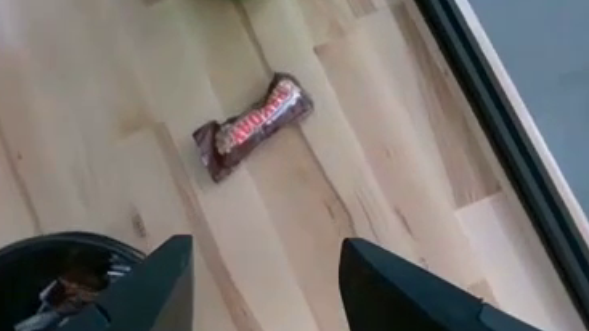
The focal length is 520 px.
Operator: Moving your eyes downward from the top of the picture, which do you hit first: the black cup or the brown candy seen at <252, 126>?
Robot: the brown candy
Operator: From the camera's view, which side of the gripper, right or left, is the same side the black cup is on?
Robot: left
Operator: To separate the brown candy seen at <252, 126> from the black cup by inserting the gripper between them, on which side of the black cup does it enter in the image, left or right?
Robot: right
